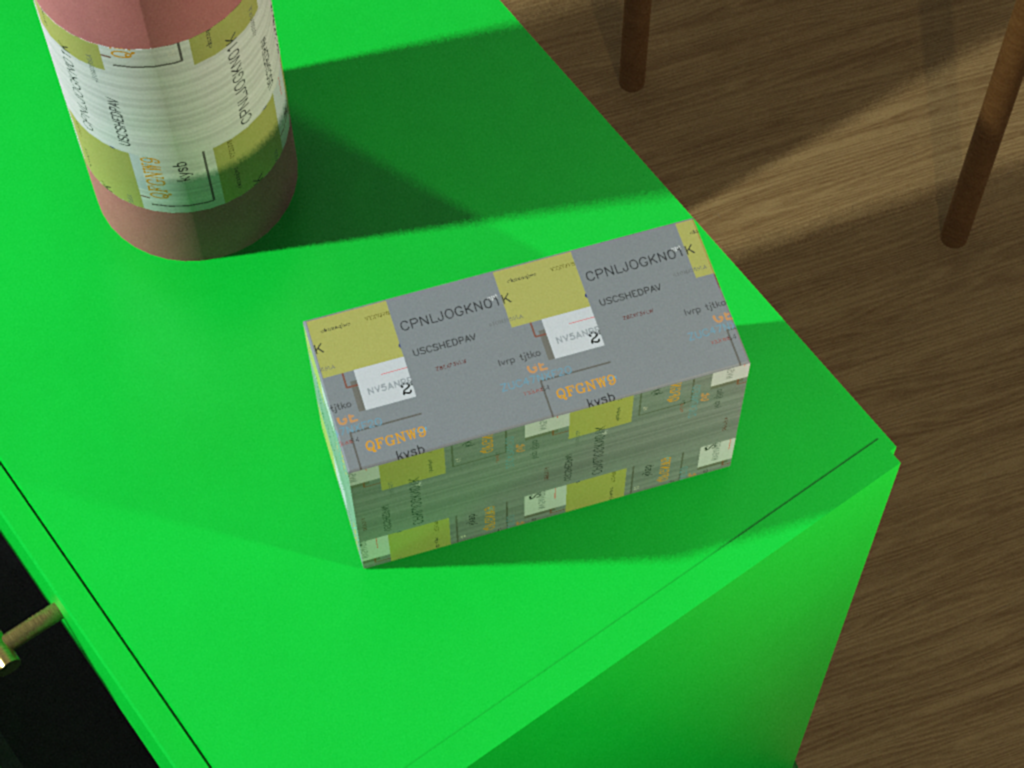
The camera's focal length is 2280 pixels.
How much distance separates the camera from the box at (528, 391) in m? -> Looks like 0.84 metres.
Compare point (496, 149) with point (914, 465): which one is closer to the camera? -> Point (496, 149) is in front.
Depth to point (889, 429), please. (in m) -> Estimated at 2.25 metres.
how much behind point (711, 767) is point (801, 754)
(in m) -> Close to 0.95 metres.
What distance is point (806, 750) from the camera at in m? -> The depth is 2.10 metres.
